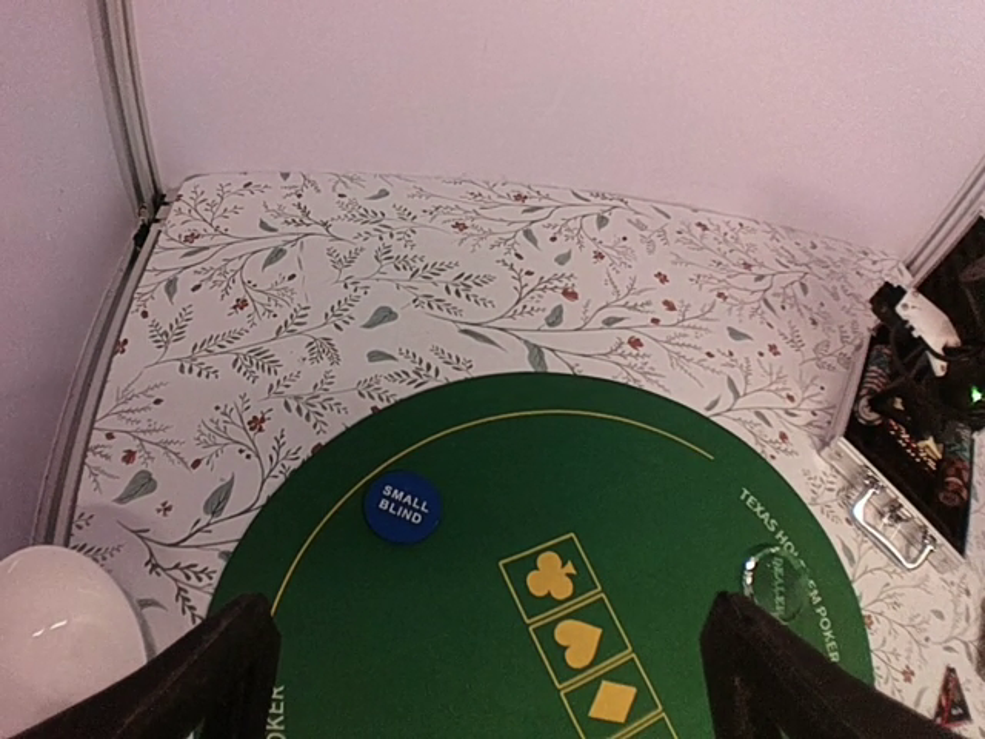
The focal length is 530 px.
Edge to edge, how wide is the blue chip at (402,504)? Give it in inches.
1.9 inches
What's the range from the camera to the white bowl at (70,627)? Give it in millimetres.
203 millimetres
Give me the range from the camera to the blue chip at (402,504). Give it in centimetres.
31.9 centimetres
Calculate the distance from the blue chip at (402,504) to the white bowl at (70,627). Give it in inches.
8.8 inches
